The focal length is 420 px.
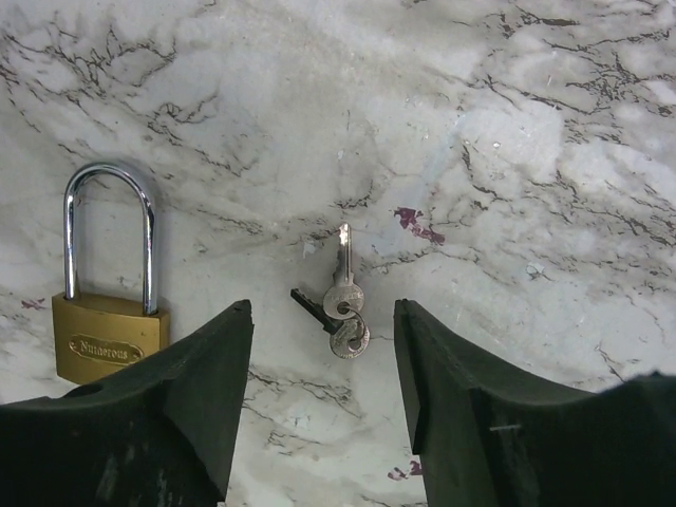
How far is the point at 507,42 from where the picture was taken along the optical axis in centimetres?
15.9

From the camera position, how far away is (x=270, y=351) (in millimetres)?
209

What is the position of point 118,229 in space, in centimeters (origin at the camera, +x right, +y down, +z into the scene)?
(-10.8, -1.3, 20.0)

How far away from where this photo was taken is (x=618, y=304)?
183mm

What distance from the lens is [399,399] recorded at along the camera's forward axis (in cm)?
20.8

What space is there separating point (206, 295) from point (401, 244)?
3.88 inches

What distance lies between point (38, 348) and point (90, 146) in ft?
0.390

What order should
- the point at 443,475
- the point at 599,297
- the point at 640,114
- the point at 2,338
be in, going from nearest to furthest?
the point at 443,475
the point at 640,114
the point at 599,297
the point at 2,338

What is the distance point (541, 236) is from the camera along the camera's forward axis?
178 mm

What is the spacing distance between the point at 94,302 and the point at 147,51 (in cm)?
12.0

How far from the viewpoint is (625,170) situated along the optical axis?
0.167 meters

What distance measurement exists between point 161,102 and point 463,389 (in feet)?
0.570

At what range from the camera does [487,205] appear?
17.7 centimetres

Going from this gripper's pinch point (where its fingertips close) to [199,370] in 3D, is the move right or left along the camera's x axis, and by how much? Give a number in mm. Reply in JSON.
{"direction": "left", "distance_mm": 26}

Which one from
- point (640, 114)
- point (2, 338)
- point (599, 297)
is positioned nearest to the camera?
point (640, 114)

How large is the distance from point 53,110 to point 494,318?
0.224m

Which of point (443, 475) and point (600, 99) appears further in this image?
point (600, 99)

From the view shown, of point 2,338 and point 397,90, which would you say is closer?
point 397,90

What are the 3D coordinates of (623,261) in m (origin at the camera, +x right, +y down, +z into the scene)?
(0.122, 0.002, 0.177)

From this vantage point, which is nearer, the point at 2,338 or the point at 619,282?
the point at 619,282

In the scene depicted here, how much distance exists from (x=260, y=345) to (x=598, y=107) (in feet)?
0.599

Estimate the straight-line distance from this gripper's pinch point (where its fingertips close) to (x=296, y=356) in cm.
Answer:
6.9

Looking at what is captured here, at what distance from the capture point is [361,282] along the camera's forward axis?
193 mm

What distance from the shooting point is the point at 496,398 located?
61mm

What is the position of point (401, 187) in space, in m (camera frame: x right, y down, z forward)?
(0.026, -0.030, 0.179)

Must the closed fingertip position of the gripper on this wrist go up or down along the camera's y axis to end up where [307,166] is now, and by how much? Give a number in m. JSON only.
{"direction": "up", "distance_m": 0.059}

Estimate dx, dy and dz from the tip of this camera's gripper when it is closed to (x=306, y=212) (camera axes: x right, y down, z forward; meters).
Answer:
(-0.010, -0.039, 0.038)
